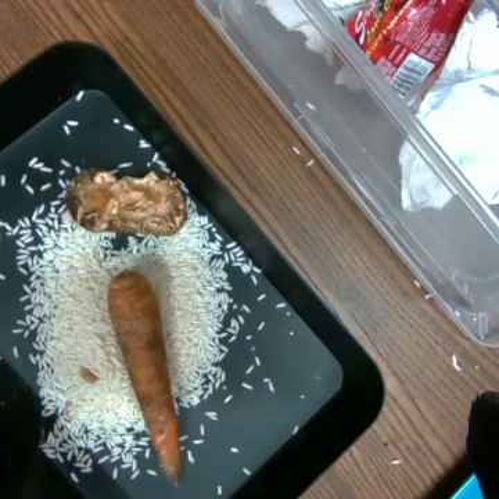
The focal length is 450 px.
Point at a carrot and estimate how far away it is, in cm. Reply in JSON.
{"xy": [133, 305], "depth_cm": 24.1}
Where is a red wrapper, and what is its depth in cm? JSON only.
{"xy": [404, 29], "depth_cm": 28.1}
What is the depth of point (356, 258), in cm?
29.7
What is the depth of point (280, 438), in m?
0.280
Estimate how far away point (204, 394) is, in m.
0.274
